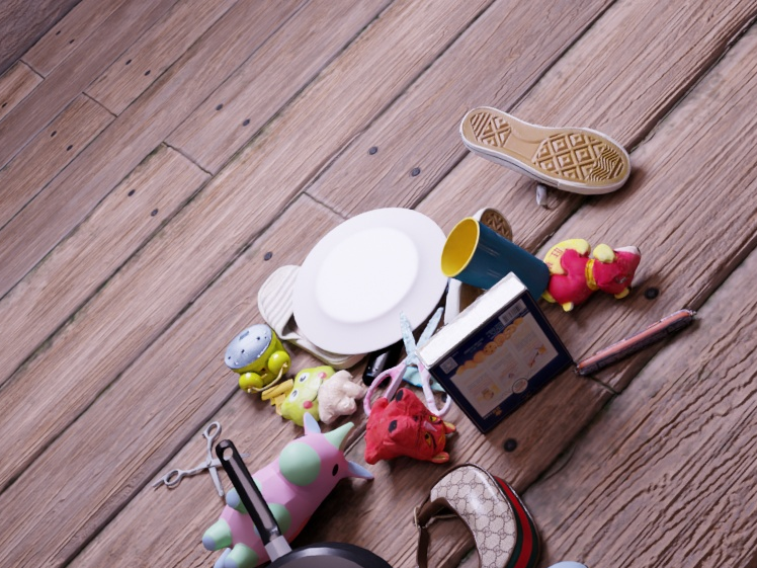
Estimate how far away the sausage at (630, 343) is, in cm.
107.2
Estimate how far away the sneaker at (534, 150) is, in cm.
127.2
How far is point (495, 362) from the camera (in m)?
1.05
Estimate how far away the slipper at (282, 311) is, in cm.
135.6
